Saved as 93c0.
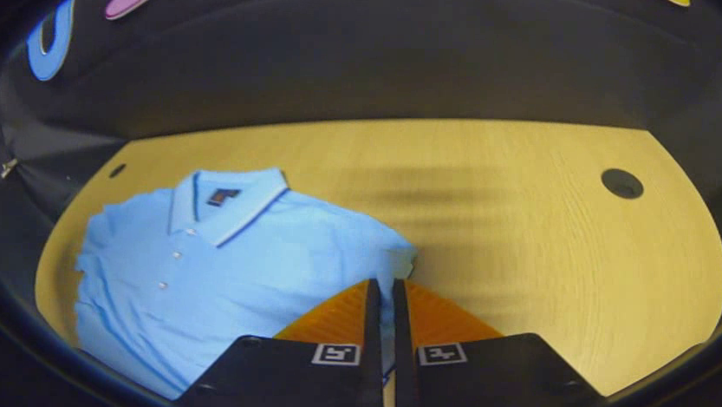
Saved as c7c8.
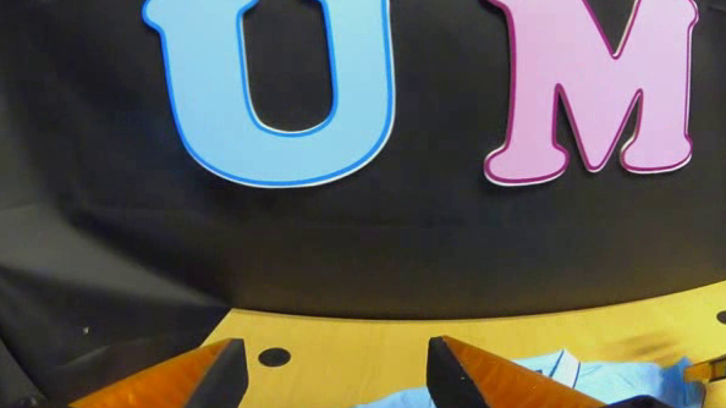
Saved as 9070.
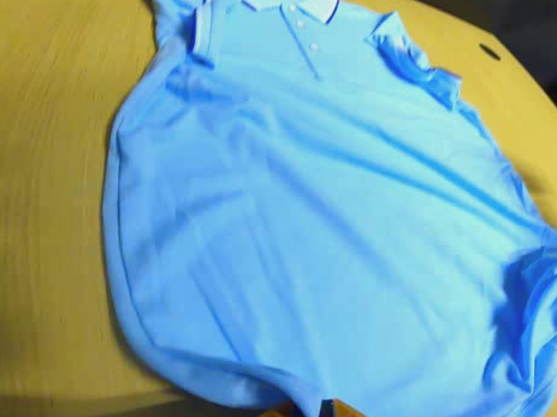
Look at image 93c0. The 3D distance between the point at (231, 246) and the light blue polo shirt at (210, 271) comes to 42mm.
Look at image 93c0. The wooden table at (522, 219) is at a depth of 273mm.
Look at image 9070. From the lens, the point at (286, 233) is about 218mm away.
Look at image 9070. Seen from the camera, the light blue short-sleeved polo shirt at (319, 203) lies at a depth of 239mm.
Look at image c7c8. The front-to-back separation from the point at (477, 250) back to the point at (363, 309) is 86mm.
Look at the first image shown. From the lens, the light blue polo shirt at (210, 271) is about 267mm away.
